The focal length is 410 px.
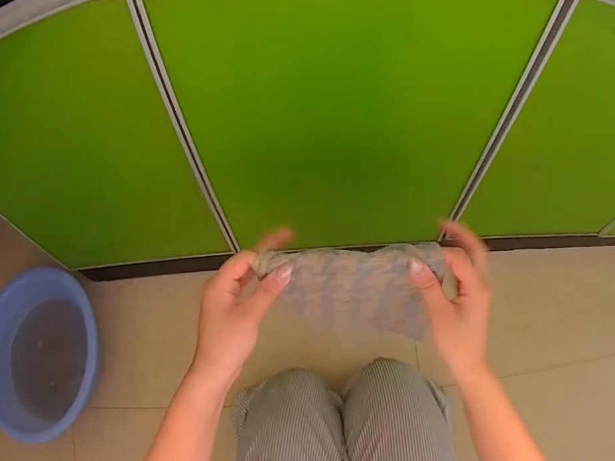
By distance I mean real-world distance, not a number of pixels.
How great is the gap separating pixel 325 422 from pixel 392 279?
352 millimetres

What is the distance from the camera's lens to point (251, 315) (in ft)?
1.139

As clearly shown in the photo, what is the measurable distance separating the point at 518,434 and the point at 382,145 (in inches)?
22.01

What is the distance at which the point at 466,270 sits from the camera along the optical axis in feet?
1.147

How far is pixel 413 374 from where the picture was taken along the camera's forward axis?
656 mm

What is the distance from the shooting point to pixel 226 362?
12.92 inches

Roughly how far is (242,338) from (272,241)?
0.334ft

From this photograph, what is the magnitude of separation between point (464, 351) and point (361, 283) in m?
0.116

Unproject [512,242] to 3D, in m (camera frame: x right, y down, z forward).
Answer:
(0.385, 0.015, 0.701)

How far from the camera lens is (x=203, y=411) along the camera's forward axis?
31.7cm

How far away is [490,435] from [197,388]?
0.894ft

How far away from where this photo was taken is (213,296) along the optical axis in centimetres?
34.9

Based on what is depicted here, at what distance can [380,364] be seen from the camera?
2.271 feet

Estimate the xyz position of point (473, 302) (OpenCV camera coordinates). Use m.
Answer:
(0.146, 0.062, 0.335)

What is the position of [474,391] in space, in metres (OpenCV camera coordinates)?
(0.151, 0.146, 0.330)

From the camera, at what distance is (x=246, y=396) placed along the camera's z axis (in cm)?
69.4

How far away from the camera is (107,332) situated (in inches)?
32.98
